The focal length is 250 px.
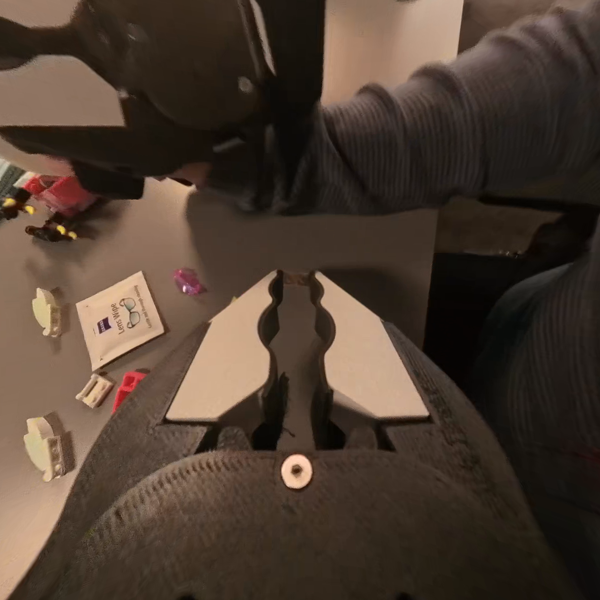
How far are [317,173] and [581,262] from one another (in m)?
0.185

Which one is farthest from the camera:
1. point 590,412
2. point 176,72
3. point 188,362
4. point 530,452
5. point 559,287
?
point 559,287

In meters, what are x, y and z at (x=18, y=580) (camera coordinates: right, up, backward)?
(-0.147, -0.147, -0.132)

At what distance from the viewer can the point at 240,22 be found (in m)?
0.106

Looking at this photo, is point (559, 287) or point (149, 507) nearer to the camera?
point (149, 507)

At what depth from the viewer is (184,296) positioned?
18.1cm

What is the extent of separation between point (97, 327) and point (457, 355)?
310 mm

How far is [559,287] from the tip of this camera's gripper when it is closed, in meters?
0.177

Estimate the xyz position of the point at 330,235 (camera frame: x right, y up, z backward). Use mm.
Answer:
(23, 49, -190)

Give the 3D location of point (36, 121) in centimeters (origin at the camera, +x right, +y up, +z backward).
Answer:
(-9.7, 6.5, -9.2)

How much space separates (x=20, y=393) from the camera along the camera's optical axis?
0.537 feet

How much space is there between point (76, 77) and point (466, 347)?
32.3 cm

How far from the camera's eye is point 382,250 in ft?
0.602

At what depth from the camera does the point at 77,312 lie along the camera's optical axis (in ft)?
0.593

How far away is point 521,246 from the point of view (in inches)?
34.76

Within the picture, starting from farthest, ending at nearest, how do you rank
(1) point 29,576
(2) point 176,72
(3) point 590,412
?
(3) point 590,412 → (2) point 176,72 → (1) point 29,576

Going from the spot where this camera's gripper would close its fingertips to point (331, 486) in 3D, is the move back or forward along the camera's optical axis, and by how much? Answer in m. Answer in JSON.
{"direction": "back", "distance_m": 0.104}

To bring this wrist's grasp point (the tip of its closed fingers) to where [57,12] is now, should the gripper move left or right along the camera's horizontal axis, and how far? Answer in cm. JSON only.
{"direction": "left", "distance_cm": 8.7}

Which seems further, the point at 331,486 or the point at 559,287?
the point at 559,287

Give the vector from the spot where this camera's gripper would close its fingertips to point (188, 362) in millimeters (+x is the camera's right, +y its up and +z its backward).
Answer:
(-35, -35, 73)

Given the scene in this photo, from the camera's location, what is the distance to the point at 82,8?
3.70 inches

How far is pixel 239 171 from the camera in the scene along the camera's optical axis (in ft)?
0.495

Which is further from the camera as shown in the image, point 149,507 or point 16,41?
point 16,41

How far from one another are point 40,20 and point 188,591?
6.69 inches

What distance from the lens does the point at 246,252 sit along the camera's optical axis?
0.189 meters

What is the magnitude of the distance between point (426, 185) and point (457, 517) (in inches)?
7.14

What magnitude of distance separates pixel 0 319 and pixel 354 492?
265 mm
